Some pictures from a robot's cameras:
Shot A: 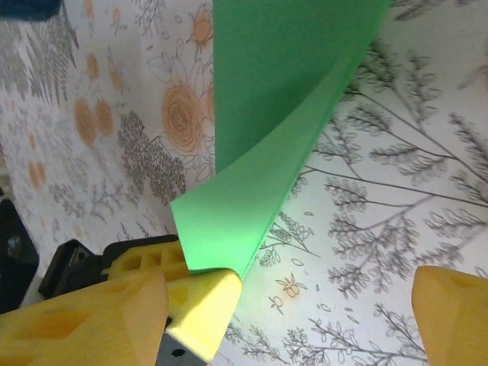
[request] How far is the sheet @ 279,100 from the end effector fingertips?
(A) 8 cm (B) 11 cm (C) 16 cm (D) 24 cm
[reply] (A) 8 cm
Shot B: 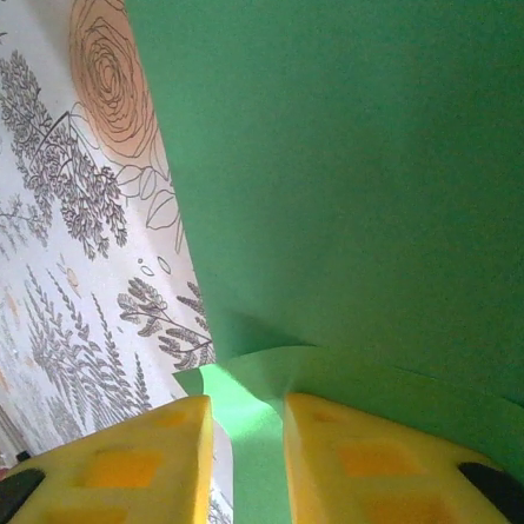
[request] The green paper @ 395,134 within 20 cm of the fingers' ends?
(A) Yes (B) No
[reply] (A) Yes
